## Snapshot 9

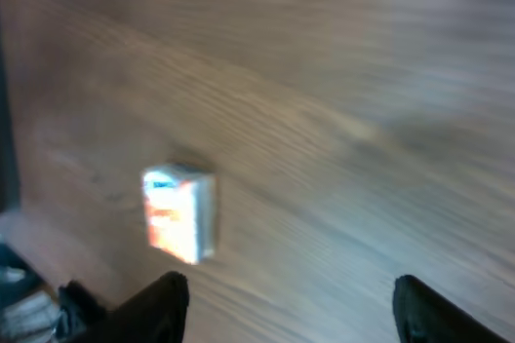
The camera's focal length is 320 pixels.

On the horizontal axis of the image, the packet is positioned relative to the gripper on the left.
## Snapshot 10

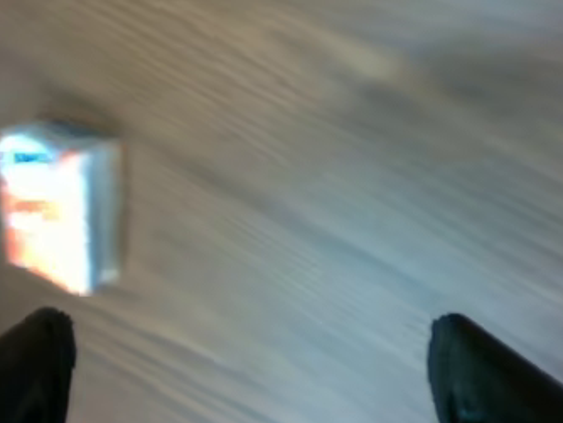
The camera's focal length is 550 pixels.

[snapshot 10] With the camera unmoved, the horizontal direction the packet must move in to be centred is right.
